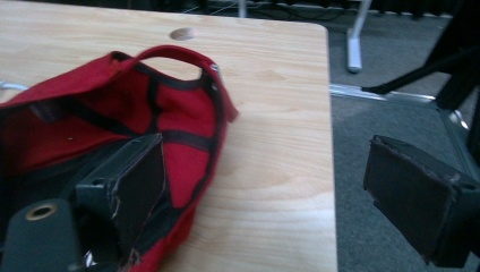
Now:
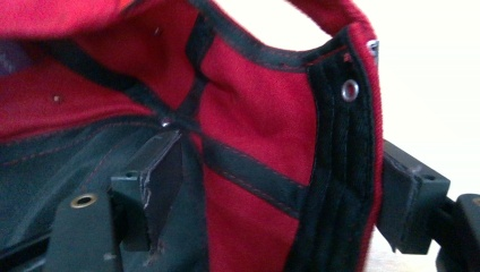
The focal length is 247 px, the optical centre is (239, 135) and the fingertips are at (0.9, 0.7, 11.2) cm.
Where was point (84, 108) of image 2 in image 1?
[89, 142]
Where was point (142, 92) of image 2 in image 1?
[120, 128]
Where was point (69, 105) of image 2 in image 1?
[80, 142]
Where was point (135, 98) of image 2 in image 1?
[116, 132]
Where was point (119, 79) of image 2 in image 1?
[108, 123]
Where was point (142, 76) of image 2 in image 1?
[120, 119]
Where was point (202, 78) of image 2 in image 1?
[155, 113]
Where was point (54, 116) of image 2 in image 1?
[71, 149]
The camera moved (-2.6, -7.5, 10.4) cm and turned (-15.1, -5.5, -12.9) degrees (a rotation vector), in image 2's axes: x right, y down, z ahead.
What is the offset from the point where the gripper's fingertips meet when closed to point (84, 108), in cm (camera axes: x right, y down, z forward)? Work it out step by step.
In image 1: (89, 142)
Lens distortion: small
With the camera's turn undone = (89, 142) rotated by (15.1, 5.5, 12.9) degrees = (123, 46)
Disparity in y = 46 − 108 = -62 px
Pixels from centre = 46 − 135 = -89 px
Depth = (focal length × move down − pixels from centre × move ahead) ÷ disparity = (247 × (-7.5) − (-89) × 10.4) ÷ (-62) = (-1852.5 − (-925.6)) ÷ (-62) = -926.9 ÷ (-62) = 14.9 cm
Right of the camera ≈ -9.5 cm
Down from the camera ≈ -1.7 cm
From the fingertips = (right, down, depth) − fingertips = (-9.5, -1.7, 14.9) − (0.9, 0.7, 11.2) = (-10.4, -2.4, 3.7) cm
Is that point where the fingertips would close? no
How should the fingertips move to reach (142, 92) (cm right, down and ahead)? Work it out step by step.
In image 1: (120, 128)
Lens distortion: small
With the camera's turn undone = (120, 128) rotated by (15.1, 5.5, 12.9) degrees = (154, 38)
Disparity in y = 38 − 92 = -54 px
Pixels from centre = 38 − 135 = -97 px
Depth = (focal length × move down − pixels from centre × move ahead) ÷ disparity = (247 × (-7.5) − (-97) × 10.4) ÷ (-54) = (-1852.5 − (-1008.8)) ÷ (-54) = -843.7 ÷ (-54) = 15.6 cm
Right of the camera = (x − centre x) × depth ÷ focal length = (142 − 239) × 15.6 ÷ 247 = -6.1 cm
Down from the camera = (y − centre y) × depth ÷ focal length = (92 − 135) × 15.6 ÷ 247 = -2.7 cm
From the fingertips = (right, down, depth) − fingertips = (-6.1, -2.7, 15.6) − (0.9, 0.7, 11.2) = (-7.0, -3.4, 4.4) cm
Is that point where the fingertips would close? no
